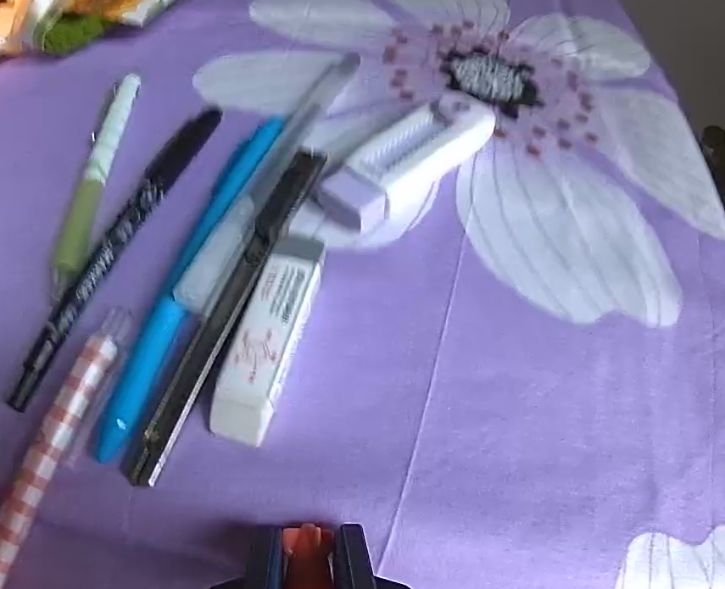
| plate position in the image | Can't see any plate |
